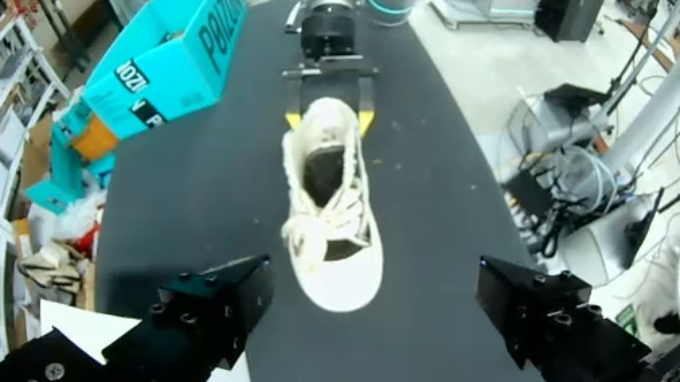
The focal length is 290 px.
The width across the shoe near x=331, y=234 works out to 76mm.
